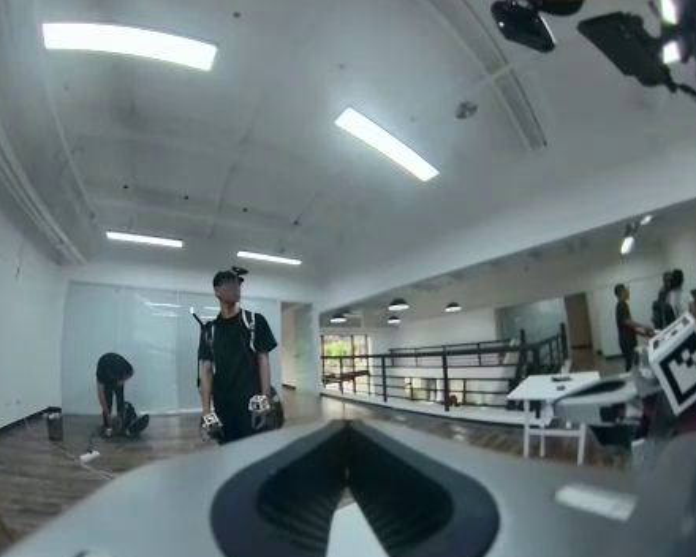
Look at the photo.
camera-to-point (451, 159) distance (meters):
3.1
camera proximity point (391, 272) vs point (342, 393):
point (391, 272)
measured depth of point (304, 223) (meters):
4.6
estimated 3D distance, point (160, 391) to point (451, 159) (meters):
5.8
viewer distance to point (160, 391) (meters):
3.2
point (391, 272) ↔ point (304, 223) distance (meters):
1.9
